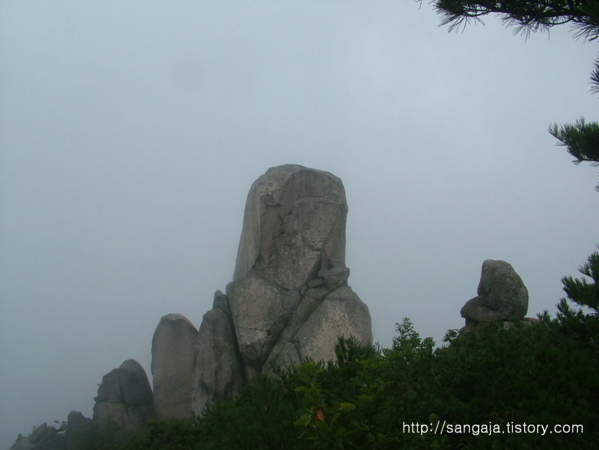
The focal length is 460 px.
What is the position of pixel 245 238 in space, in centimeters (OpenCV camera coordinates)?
(-180, 44, 1550)

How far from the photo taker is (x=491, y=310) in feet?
35.6

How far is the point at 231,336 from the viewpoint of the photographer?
1444 centimetres

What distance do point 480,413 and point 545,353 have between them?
1.38m

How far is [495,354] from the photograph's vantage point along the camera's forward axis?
613 centimetres

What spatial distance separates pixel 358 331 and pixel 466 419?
8.31 m

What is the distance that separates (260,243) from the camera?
14.5 meters

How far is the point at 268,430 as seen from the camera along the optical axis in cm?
366

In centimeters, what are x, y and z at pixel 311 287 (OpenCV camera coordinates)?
(37, 192, 1408)

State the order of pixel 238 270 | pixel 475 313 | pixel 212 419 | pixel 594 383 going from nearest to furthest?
1. pixel 594 383
2. pixel 212 419
3. pixel 475 313
4. pixel 238 270

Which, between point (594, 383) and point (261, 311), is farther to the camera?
point (261, 311)

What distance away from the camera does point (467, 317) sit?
1133 centimetres

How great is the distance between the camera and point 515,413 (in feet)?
14.3

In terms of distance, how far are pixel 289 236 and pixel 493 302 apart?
6291 mm

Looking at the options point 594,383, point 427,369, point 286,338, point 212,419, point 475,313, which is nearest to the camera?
point 594,383

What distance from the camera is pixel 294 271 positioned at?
46.6ft

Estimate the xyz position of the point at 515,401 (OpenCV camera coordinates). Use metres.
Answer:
(2.30, 1.87, 4.91)

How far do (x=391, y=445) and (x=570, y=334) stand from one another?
12.9 ft

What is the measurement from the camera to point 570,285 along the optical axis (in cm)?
641

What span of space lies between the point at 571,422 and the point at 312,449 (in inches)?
82.5

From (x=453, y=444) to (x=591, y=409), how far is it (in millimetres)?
1241

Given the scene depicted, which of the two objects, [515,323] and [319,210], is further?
[319,210]

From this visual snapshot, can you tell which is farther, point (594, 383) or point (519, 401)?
point (519, 401)
